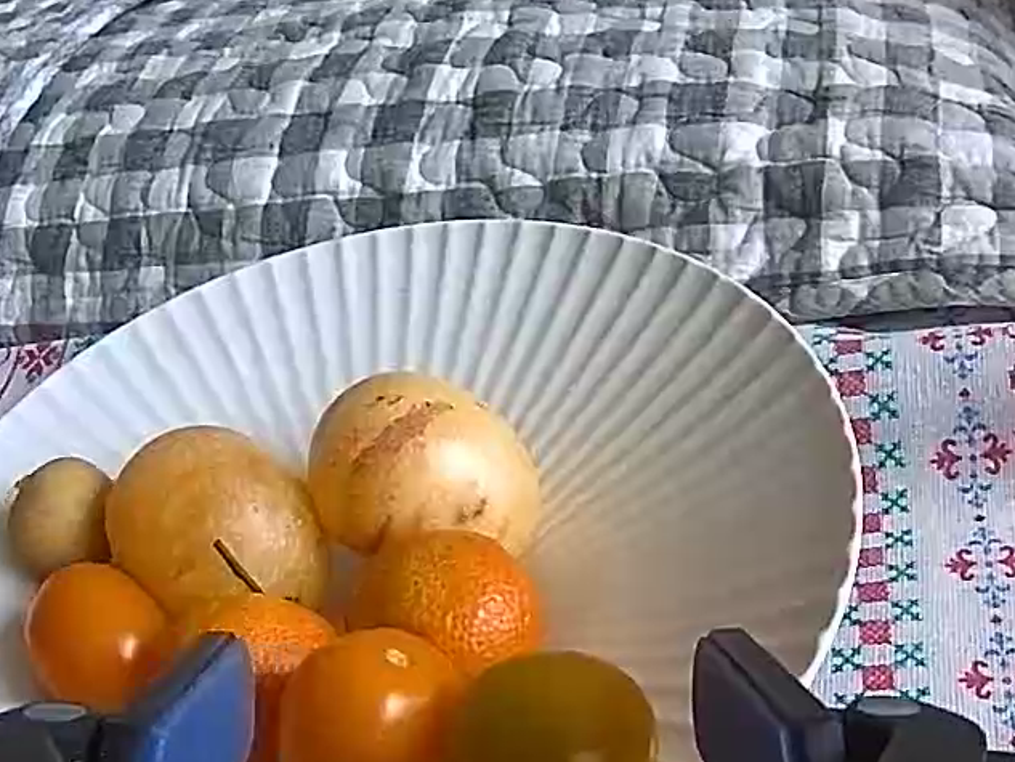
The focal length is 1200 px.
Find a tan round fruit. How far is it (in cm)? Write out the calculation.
Position in the image: (404, 449)
Edges: (310, 462), (533, 464)
Span in pixels = sqrt((533 - 310)**2 + (464 - 462)**2) = 223 px
True span ~ 4.5 cm
Distance from the camera = focal length * true span / span in pixels = 1200 * 4.5 / 223 = 24.2 cm
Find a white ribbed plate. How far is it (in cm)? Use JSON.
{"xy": [690, 441], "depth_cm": 24.9}
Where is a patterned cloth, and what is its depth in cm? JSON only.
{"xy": [762, 101], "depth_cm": 31.8}
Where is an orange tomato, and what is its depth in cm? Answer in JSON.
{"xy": [369, 703], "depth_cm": 18.2}
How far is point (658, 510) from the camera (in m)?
0.24
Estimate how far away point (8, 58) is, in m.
0.45
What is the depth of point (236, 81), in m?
0.39
